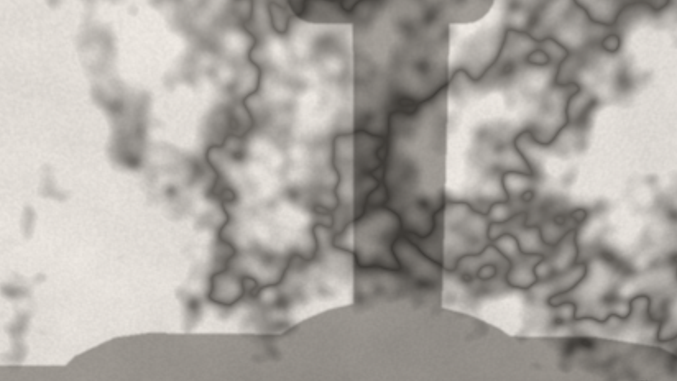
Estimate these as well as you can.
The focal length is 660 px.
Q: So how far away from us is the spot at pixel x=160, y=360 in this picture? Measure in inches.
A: Approx. 5.6 in
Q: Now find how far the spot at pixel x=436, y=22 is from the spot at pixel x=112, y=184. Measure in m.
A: Approx. 0.071 m
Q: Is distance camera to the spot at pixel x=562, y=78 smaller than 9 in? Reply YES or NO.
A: YES
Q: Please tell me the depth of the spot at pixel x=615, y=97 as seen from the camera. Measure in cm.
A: Approx. 12.6 cm
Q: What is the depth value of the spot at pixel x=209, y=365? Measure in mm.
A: Approx. 142 mm
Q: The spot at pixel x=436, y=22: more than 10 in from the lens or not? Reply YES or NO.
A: NO
